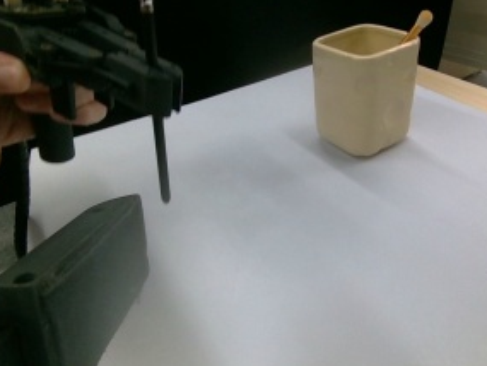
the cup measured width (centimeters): 9.8
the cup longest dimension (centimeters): 13.9
